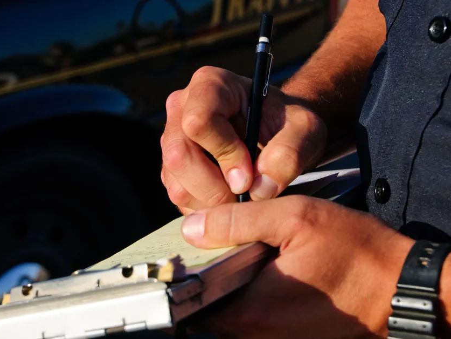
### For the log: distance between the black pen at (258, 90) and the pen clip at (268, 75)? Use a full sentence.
The pen clip at (268, 75) lies at a distance from the black pen at (258, 90) of about 0.6 in.

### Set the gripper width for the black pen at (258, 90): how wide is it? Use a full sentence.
Edge to edge, the black pen at (258, 90) spans 0.4 in.

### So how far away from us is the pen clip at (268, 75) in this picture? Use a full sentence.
Relative to the camera, the pen clip at (268, 75) sits at a depth of 26.1 in.

